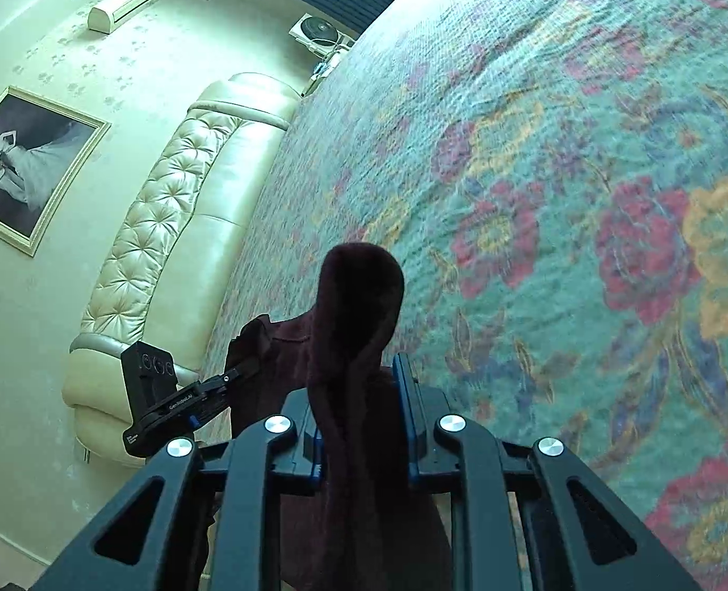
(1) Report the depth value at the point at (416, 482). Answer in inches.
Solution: 2.6 in
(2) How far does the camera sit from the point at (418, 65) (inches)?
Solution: 14.8 in
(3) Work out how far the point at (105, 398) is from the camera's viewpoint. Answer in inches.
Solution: 33.3 in
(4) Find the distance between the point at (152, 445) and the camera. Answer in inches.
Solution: 8.8 in
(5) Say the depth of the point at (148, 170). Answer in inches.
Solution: 52.6 in
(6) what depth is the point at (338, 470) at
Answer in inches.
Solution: 3.1 in
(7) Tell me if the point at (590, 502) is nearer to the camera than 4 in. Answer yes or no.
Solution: yes
